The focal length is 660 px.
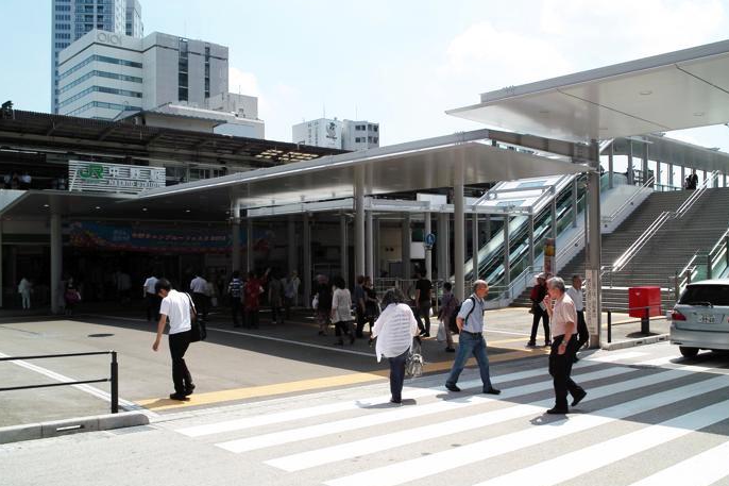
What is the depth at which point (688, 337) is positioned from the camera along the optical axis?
13203mm

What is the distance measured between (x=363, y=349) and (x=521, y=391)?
5.76 meters

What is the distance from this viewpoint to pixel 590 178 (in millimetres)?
16066

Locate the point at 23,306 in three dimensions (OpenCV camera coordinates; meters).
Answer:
(-14.73, 2.76, 28.61)

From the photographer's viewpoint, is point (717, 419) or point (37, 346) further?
point (37, 346)

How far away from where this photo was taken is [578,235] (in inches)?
1162

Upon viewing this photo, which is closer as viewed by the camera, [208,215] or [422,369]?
[422,369]

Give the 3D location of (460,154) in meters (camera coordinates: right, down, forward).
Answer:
(2.19, -2.01, 15.03)

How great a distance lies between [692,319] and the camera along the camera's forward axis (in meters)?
13.2

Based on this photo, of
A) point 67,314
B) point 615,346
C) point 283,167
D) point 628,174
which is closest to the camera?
point 615,346

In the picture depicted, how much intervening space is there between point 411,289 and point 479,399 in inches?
596

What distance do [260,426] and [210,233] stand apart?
23.3 m

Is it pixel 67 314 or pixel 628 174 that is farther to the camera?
pixel 628 174

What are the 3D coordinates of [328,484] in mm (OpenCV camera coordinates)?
(-325, 2203, 6001)

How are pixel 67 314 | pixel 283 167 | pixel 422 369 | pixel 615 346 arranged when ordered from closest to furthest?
1. pixel 422 369
2. pixel 615 346
3. pixel 283 167
4. pixel 67 314

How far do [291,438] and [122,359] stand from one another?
7.47 meters

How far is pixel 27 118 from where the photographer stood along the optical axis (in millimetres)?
31361

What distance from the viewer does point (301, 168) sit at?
17.4 m

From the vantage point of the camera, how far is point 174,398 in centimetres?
995

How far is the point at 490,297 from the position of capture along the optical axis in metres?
26.7

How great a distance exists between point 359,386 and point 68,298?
1802 centimetres

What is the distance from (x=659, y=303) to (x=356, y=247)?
8839 mm

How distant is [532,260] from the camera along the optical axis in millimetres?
27875
